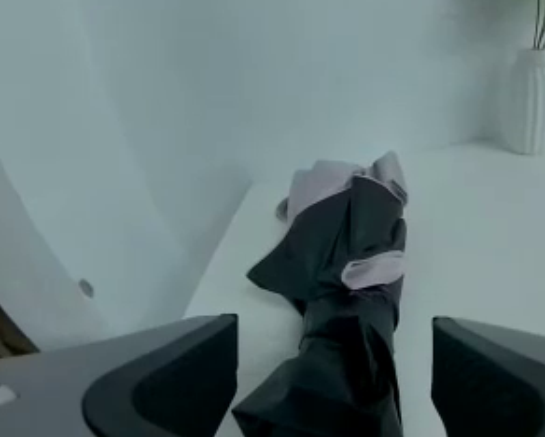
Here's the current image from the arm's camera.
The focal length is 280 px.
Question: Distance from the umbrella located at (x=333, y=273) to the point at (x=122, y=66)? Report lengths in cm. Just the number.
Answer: 41.1

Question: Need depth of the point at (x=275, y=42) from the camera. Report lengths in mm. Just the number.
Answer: 305

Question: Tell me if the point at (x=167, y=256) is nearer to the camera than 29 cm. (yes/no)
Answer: No

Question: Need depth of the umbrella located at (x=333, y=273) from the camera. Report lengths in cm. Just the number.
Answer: 14.7

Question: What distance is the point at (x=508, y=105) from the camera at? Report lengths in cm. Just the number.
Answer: 24.6

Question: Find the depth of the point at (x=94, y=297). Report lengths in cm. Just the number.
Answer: 35.8

